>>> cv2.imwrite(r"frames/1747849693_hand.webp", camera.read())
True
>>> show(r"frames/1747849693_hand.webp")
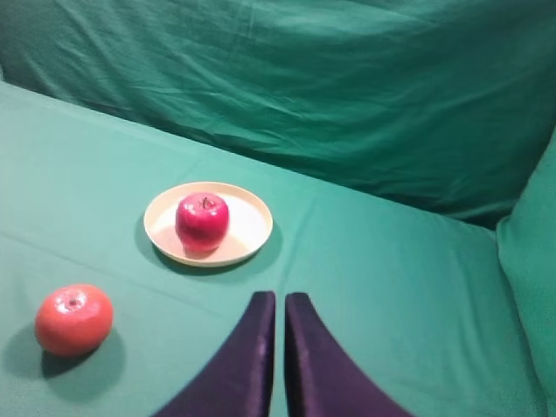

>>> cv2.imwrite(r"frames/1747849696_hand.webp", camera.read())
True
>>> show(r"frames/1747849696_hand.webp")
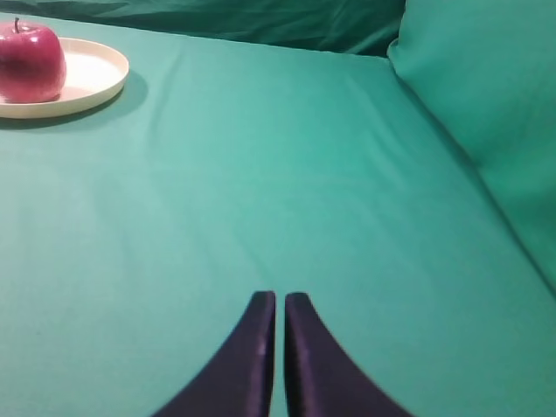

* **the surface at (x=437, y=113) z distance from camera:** 0.552 m
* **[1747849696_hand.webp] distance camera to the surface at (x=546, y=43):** 0.408 m
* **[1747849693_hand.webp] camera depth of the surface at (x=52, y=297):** 0.471 m
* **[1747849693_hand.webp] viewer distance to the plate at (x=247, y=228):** 0.651 m
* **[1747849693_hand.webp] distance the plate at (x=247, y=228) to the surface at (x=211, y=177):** 0.117 m
